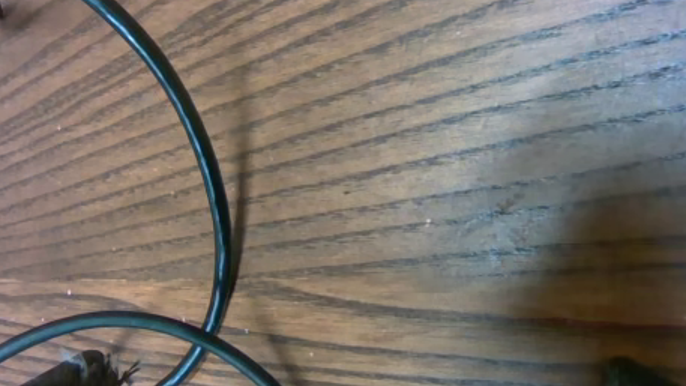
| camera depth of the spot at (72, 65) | 6.9in |
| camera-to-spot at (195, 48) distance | 5.8in |
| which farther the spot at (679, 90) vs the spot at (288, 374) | the spot at (288, 374) |
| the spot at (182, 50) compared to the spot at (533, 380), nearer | the spot at (533, 380) |
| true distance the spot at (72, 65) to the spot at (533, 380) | 6.9in |
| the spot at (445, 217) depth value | 4.4in |
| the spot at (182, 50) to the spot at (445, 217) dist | 3.7in |
